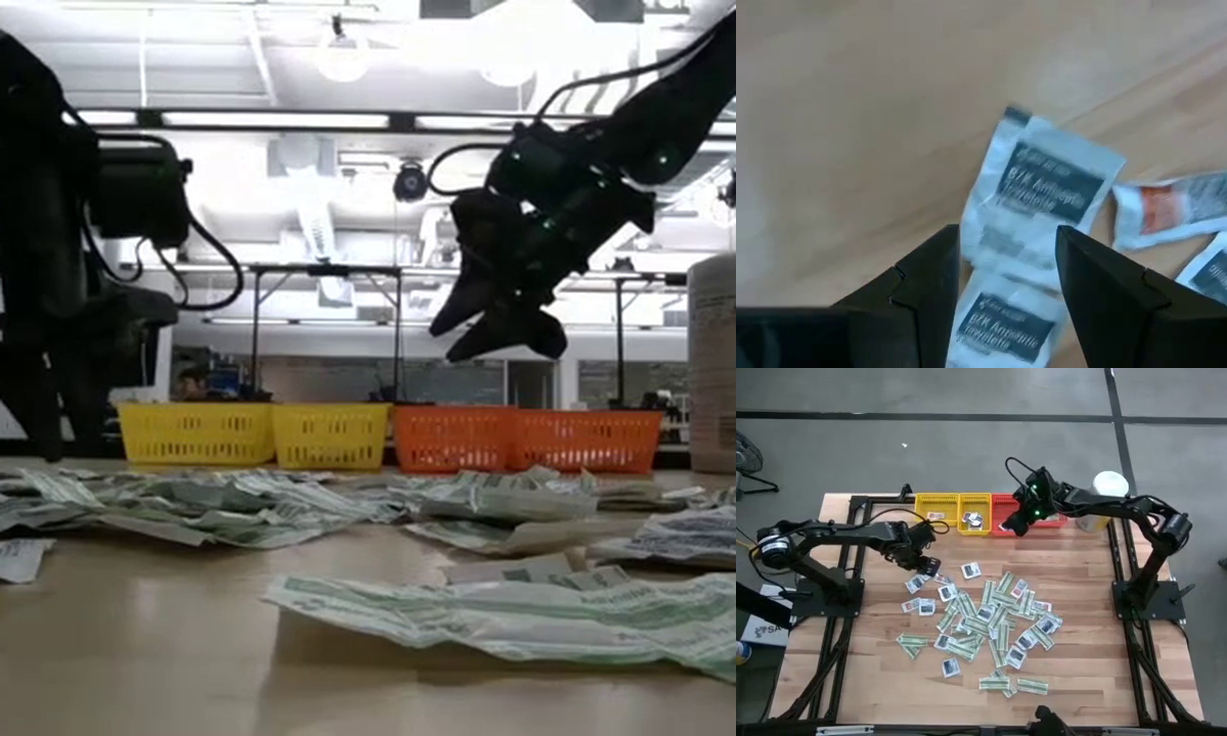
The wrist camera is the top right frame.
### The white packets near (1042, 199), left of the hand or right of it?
right

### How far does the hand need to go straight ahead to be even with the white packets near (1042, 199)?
about 17 mm

